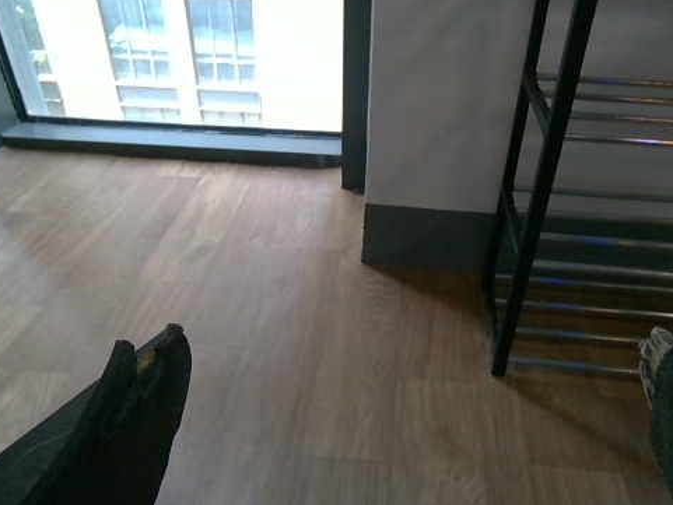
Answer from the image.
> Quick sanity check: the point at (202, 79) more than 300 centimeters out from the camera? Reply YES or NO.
NO
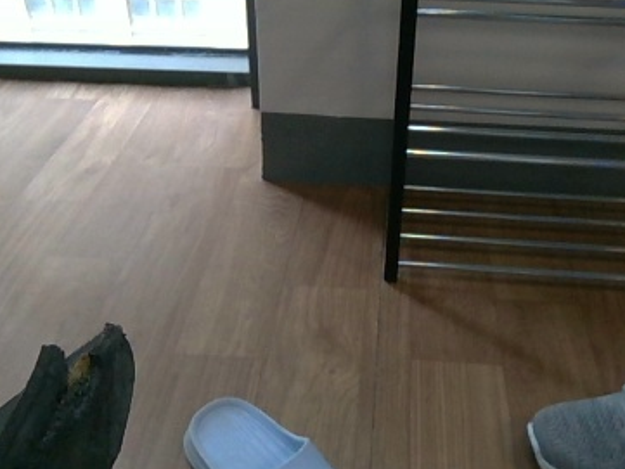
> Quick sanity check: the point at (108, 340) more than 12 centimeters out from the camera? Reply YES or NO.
NO
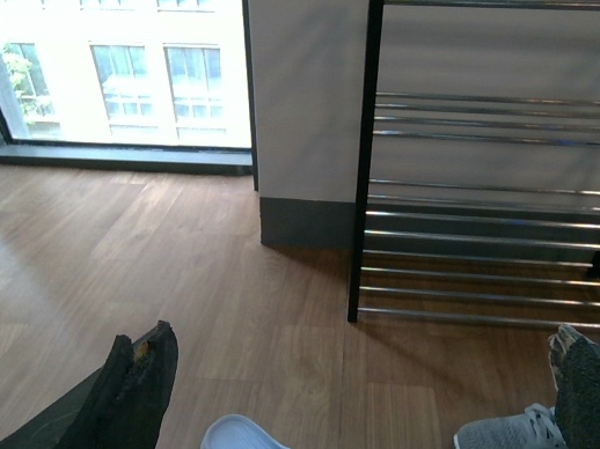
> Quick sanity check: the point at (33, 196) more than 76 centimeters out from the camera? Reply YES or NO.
YES
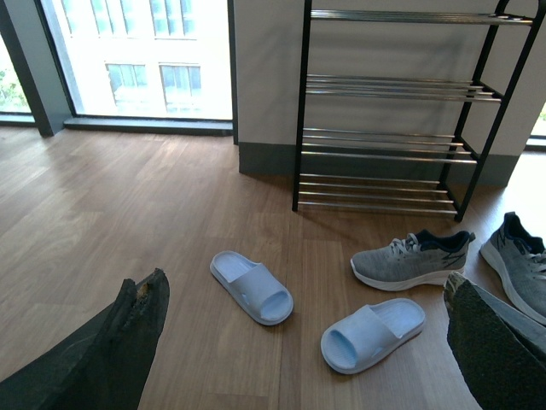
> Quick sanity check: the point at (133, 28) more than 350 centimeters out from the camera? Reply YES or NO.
NO
